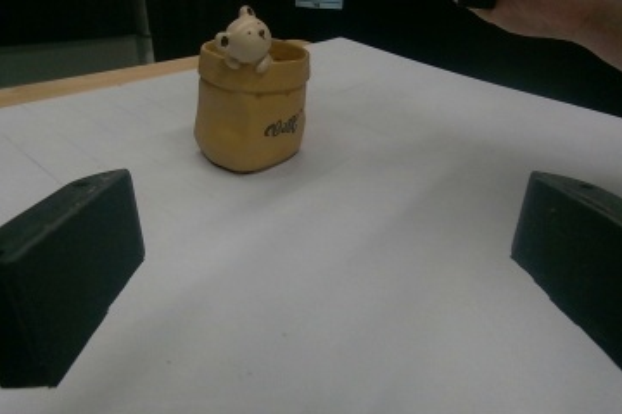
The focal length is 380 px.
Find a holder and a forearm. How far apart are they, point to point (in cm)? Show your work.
Holder: pixel (251, 104), depth ≈ 24.3 cm
Forearm: pixel (600, 35), depth ≈ 22.2 cm
Offset in the image plane ≈ 21.4 cm
Depth offset = 24.3 − 22.2 = 2.1 cm
Distance = √(offset in the image plane² + depth offset²) = √(21.4² + 2.1²) = 21.5 cm
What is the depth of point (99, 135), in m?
0.295
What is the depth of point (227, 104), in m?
0.244
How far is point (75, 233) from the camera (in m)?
0.067
